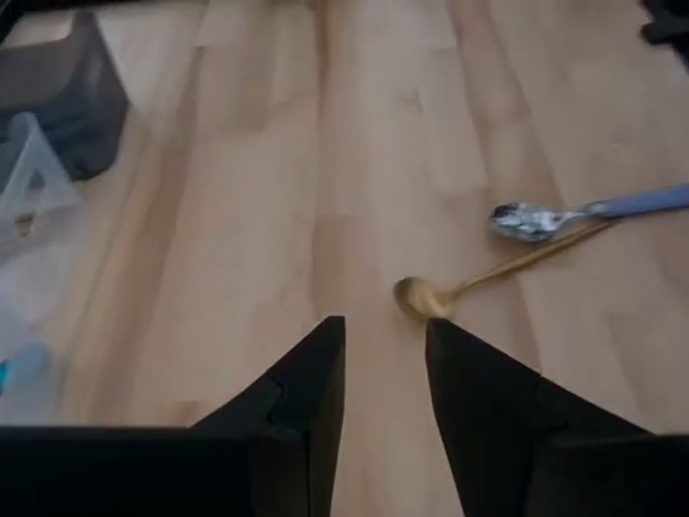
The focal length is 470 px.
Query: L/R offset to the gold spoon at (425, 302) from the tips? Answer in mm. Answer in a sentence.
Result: To be in line with the gold spoon at (425, 302), the fingertips should slide 37 millimeters to the right.
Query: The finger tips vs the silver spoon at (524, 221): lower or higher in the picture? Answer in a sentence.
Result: In the picture, the finger tips appear lower than the silver spoon at (524, 221).
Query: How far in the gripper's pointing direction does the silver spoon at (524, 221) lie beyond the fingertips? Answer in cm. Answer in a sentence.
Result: Looking down the gripper's axis, the fingertips are behind the silver spoon at (524, 221) by 21.4 centimeters.
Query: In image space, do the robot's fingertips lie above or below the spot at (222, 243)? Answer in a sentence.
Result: In the photo, the robot's fingertips are below the spot at (222, 243).
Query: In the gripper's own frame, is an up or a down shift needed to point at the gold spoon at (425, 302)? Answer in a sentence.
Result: For pointing at the gold spoon at (425, 302), the required vertical shift in the tool frame is down.
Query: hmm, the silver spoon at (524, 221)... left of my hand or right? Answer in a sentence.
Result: The silver spoon at (524, 221) is positioned to the gripper's right.
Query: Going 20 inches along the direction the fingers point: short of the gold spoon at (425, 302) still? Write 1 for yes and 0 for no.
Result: 0
